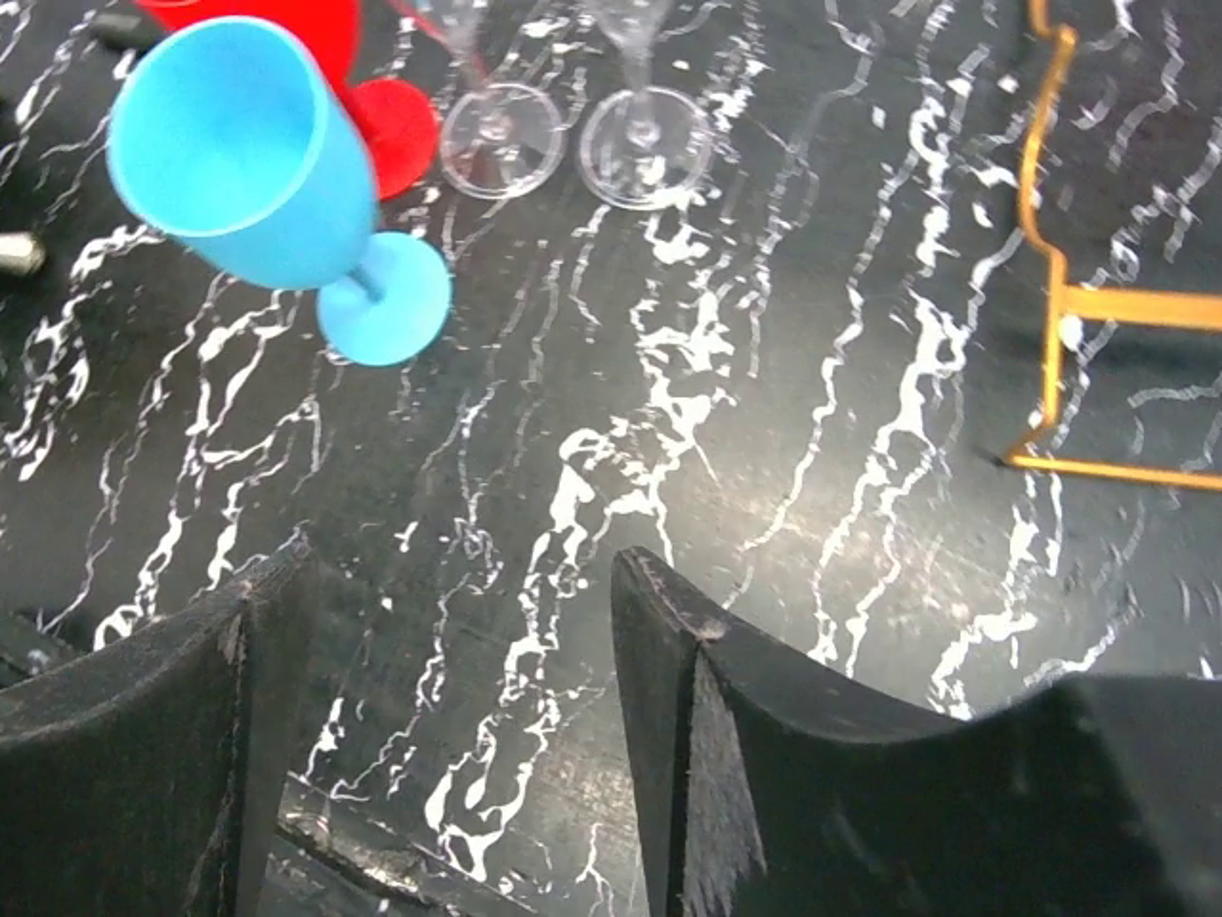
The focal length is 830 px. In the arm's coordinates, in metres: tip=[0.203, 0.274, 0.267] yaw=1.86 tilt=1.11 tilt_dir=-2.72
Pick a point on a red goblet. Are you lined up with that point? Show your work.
Red goblet: at (386, 106)
Going straight down, the gripper lands at: (618, 618)
Error right in the picture ≈ -0.117 m
Error up in the picture ≈ 0.285 m
Picture right, in the arm's axes = (cos(yaw), sin(yaw)) = (cos(1.86), sin(1.86)) = (-0.285, 0.958)
Picture up, in the arm's axes = (-sin(yaw), cos(yaw)) = (-0.958, -0.285)
Move = error right * picture right + error up * picture up = -0.117 * (-0.285, 0.958) + 0.285 * (-0.958, -0.285) = (-0.240, -0.193) m
New position = tip + move = (0.203, 0.274) + (-0.240, -0.193) = (-0.037, 0.081) m
Length of the move = sqrt((-0.240)^2 + (-0.193)^2) = 0.308 m
Lined up (within 0.02 m)? 0.308 >= 0.02, so no
